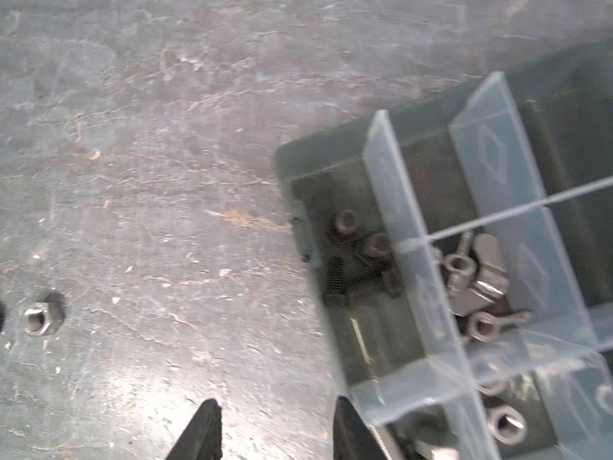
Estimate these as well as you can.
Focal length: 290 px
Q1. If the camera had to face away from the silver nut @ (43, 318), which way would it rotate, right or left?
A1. Right.

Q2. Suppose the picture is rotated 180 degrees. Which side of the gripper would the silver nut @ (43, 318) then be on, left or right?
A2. Right.

